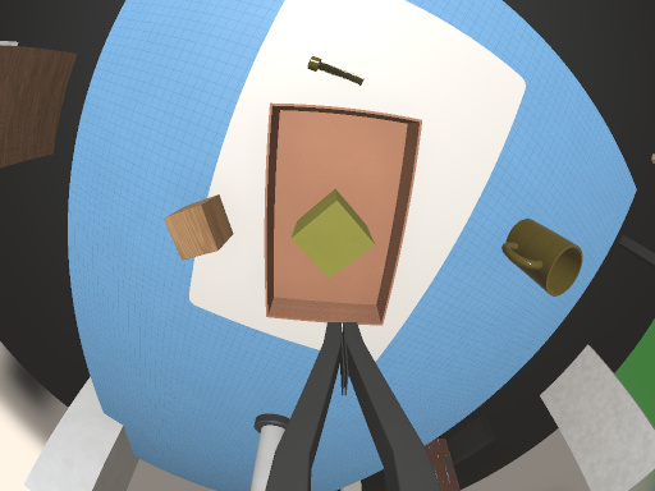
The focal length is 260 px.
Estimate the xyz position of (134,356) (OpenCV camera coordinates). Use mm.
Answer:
(-400, 230, 414)

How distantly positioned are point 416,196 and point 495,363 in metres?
0.392

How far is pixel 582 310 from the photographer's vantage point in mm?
1188

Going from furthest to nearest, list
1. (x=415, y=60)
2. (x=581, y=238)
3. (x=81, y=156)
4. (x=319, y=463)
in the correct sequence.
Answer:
(x=319, y=463)
(x=581, y=238)
(x=81, y=156)
(x=415, y=60)

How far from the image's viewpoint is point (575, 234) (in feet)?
1.008

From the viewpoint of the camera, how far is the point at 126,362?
427 millimetres

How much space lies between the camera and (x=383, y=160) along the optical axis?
0.895 ft

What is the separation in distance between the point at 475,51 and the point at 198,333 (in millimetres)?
554

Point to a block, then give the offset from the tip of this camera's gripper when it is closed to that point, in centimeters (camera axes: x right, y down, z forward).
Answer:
(331, 234), offset (-0.4, -6.2, 9.6)

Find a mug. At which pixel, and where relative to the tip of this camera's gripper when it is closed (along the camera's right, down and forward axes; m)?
(545, 252), offset (0.246, -0.044, 0.086)

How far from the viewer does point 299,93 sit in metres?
0.248

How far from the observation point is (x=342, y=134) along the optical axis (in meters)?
0.263

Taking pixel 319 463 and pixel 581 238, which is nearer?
pixel 581 238

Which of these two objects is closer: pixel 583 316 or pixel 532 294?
pixel 532 294

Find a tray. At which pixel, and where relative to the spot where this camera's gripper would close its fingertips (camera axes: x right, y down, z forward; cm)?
(365,183), offset (3.3, -12.0, 13.3)

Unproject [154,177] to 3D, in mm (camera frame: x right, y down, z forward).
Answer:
(-221, -87, 279)

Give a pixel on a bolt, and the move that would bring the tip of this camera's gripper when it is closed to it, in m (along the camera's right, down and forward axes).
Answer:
(331, 70), offset (-0.004, -0.229, 0.079)

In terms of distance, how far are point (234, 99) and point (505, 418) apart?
2.864 m

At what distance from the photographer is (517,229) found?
0.295m

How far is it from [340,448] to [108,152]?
77.6 centimetres

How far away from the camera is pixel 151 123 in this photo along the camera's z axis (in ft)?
0.828
